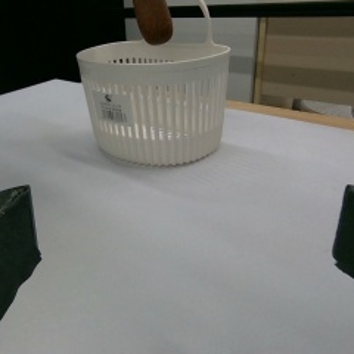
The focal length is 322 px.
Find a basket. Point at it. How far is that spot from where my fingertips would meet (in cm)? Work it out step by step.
Where the fingertips would meet: at (181, 195), depth: about 11.2 cm
Basket: at (156, 101), depth: about 28.4 cm
Forward = object depth - fingertip depth = 28.4 - 11.2 = 17.2 cm
Right of the fingertips: about -0.8 cm
Down from the fingertips: about -7.3 cm
Distance = sqrt(forward^2 + right^2 + down^2) = sqrt(17.2^2 + (-0.8)^2 + (-7.3)^2) = 18.7 cm
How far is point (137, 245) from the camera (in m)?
0.22
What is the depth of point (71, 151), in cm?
36.8
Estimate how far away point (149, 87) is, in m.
0.28
